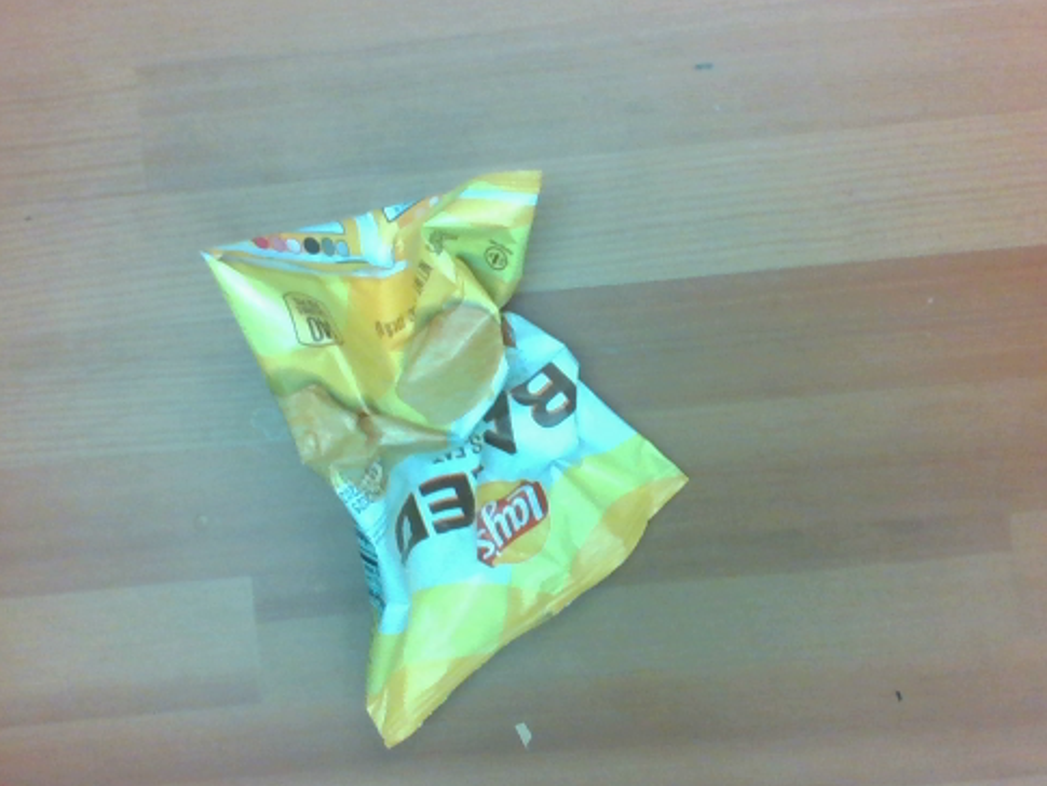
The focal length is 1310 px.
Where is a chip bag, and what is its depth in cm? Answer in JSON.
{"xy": [495, 489], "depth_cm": 39.1}
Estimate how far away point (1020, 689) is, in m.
0.418
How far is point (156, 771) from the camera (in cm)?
41.9
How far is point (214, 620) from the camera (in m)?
0.418
